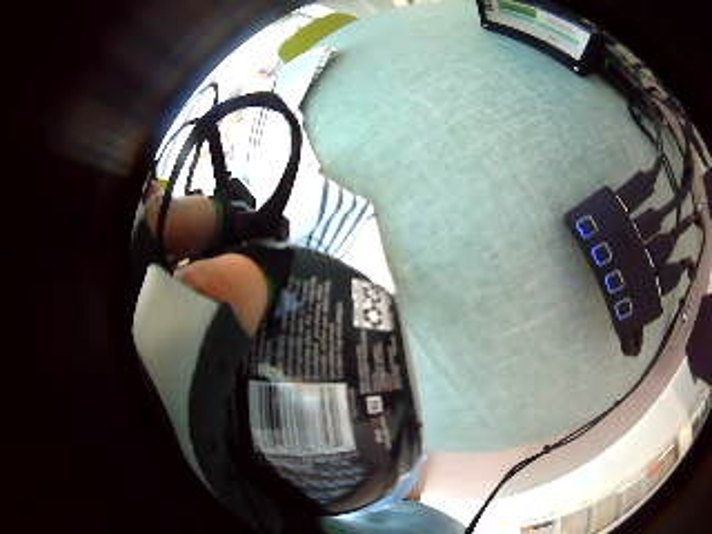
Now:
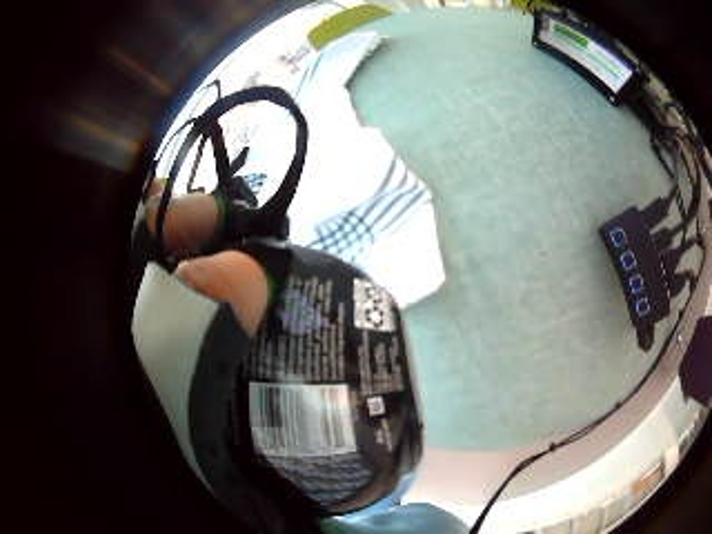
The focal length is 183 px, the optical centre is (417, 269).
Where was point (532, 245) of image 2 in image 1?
[482, 248]
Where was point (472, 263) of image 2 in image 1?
[420, 273]
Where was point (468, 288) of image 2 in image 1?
[419, 297]
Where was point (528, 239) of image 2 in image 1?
[476, 241]
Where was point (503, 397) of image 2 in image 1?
[478, 402]
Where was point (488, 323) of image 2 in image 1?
[446, 332]
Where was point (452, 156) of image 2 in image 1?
[391, 165]
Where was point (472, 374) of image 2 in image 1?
[441, 381]
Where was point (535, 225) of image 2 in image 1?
[483, 226]
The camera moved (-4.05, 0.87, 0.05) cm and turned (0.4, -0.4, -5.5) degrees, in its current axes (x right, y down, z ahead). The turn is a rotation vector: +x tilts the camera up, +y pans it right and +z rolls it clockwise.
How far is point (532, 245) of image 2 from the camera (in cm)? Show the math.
Match in image 1: (482, 248)
Lens distortion: too large to triangulate
Depth ≈ 12.1 cm
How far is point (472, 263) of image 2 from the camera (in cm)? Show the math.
Match in image 1: (420, 273)
Lens distortion: small
Without the rotation = (420, 273) rotated by (-0.4, 0.4, 5.5) degrees = (421, 275)
Parallax in x = 421 - 472 = -51 px
Pixels from centre = 421 - 417 = 4 px
Depth = (focal length · move right - pixels from centre · move ahead) / parallax = (183 · (-4.05) - 4 · 0.05) / (-51) = (-741.15 - 0.2) / (-51) = -741.35 / (-51) = 14.5 cm
